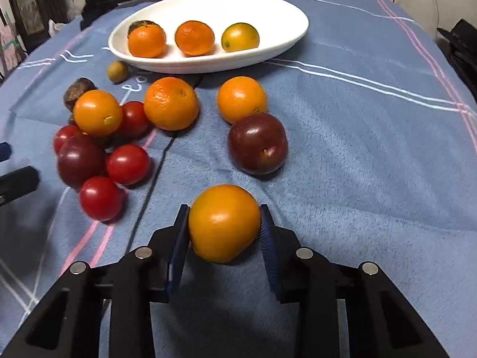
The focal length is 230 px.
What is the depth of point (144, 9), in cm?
29.0
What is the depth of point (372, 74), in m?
0.21
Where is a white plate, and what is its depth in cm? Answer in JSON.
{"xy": [279, 22], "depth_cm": 26.4}
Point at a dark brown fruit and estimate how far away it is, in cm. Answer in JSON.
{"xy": [256, 140], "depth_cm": 12.7}
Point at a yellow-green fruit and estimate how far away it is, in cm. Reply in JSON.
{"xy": [117, 71], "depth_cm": 21.5}
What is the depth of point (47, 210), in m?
0.14
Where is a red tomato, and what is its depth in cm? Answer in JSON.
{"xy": [129, 161], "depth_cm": 13.7}
